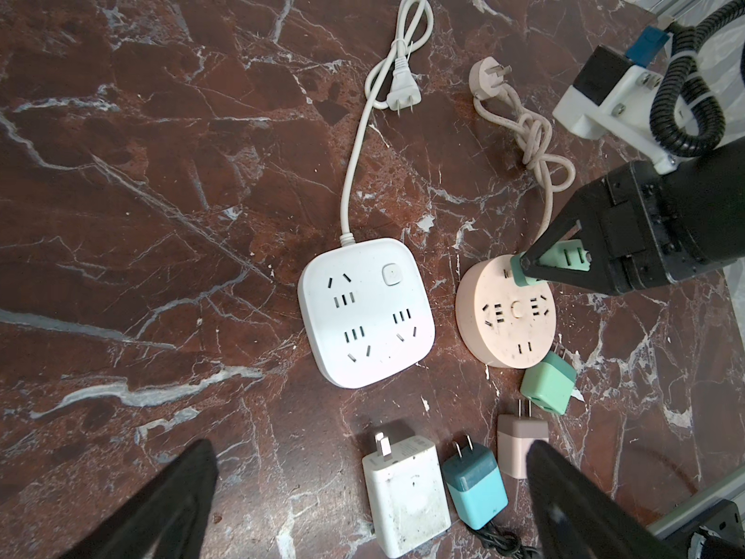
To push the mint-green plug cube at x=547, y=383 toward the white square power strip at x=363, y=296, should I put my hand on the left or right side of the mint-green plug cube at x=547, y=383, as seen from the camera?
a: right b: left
a

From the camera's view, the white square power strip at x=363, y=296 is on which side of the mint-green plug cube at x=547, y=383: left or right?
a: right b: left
b

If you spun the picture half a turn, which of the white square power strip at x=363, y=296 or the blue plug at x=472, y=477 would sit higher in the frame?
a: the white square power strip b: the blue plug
b

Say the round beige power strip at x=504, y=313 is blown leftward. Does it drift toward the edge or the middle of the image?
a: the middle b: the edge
a

